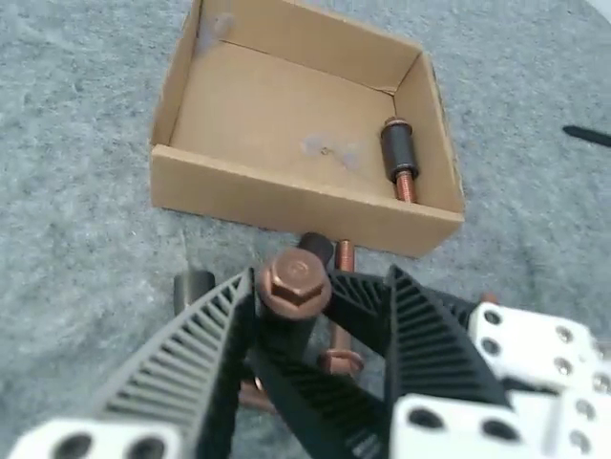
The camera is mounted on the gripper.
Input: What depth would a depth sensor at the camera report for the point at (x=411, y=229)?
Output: It's about 21.7cm away.
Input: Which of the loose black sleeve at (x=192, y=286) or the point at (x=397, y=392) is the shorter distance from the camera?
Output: I'd say the point at (x=397, y=392).
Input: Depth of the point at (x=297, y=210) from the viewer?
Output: I'd say 20.5cm.
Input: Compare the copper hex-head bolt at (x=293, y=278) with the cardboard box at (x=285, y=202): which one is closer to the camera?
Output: The copper hex-head bolt is closer.
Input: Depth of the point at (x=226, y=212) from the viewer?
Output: Depth: 20.7cm.
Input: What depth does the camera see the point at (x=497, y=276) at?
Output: Depth: 25.2cm.
